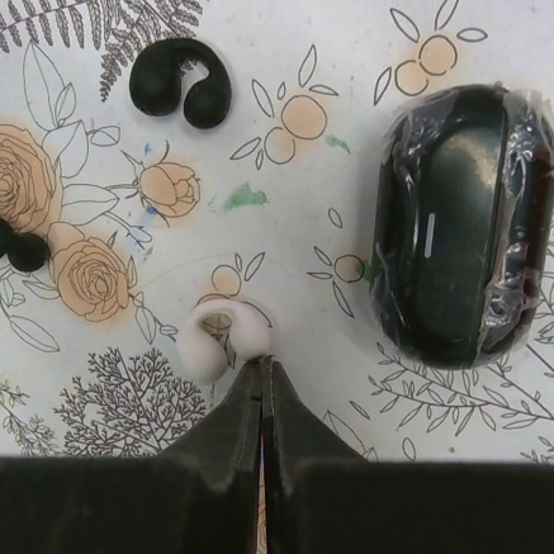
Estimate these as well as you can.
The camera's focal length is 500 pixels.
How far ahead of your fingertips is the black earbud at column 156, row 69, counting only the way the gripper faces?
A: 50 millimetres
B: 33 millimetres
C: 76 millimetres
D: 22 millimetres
A
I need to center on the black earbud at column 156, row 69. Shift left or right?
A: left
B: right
A
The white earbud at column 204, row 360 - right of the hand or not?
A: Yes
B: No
B
